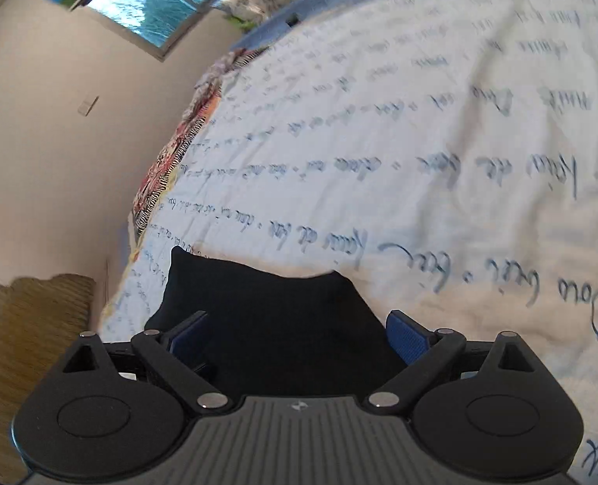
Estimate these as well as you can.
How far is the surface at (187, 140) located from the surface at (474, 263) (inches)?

42.6 inches

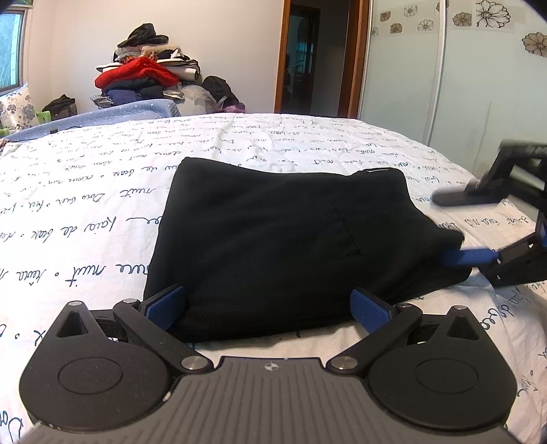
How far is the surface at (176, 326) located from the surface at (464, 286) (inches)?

8.6 inches

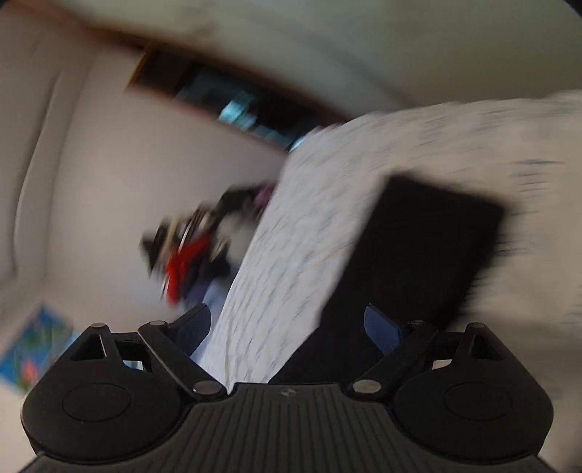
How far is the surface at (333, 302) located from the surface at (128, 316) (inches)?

131.9 inches

